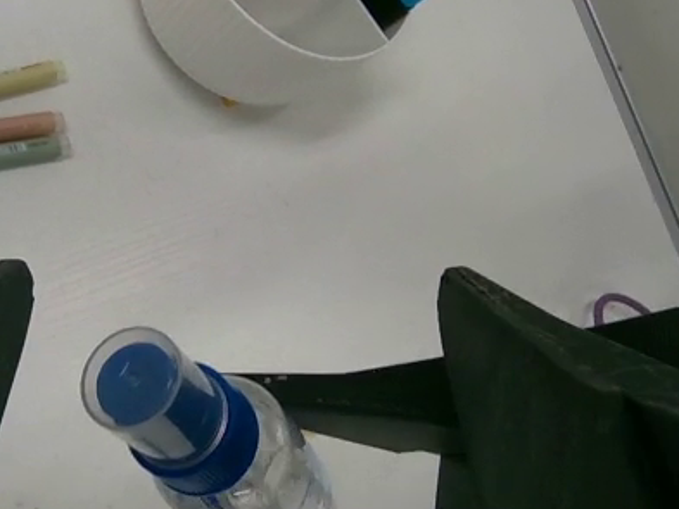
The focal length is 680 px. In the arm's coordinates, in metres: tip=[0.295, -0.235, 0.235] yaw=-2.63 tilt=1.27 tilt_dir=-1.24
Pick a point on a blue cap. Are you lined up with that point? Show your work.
Blue cap: pixel (201, 442)
Spot straight below the gripper: (18, 363)
Offset right in the picture ≈ -0.005 m (measured in the arm's xy plane; from this camera angle, the point appears right of the landing spot)
Offset up in the picture ≈ -0.034 m
Picture right, in the arm's axes = (cos(yaw), sin(yaw)) = (cos(-2.63), sin(-2.63)) = (-0.872, -0.490)
Picture up, in the arm's axes = (-sin(yaw), cos(yaw)) = (0.490, -0.872)
Move = offset right × picture right + offset up × picture up = -0.005 × (-0.872, -0.490) + (-0.034) × (0.490, -0.872) = (-0.012, 0.032) m
New position = tip + move = (0.295, -0.235) + (-0.012, 0.032) = (0.283, -0.203) m
Length of the move = √((-0.012)² + 0.032²) = 0.034 m
Lined up (within 0.02 m)? 0.034 ≥ 0.02, so no
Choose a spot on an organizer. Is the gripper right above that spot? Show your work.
Organizer: pixel (228, 33)
Spot straight below the gripper: (18, 363)
Offset right in the picture ≈ 0.068 m
Offset up in the picture ≈ 0.160 m
Picture right, in the arm's axes = (cos(yaw), sin(yaw)) = (cos(-2.63), sin(-2.63)) = (-0.872, -0.490)
Picture up, in the arm's axes = (-sin(yaw), cos(yaw)) = (0.490, -0.872)
Move = offset right × picture right + offset up × picture up = 0.068 × (-0.872, -0.490) + 0.160 × (0.490, -0.872) = (0.019, -0.173) m
New position = tip + move = (0.295, -0.235) + (0.019, -0.173) = (0.314, -0.408) m
Length of the move = √(0.019² + (-0.173)²) = 0.174 m
Lined up (within 0.02 m)? 0.174 ≥ 0.02, so no
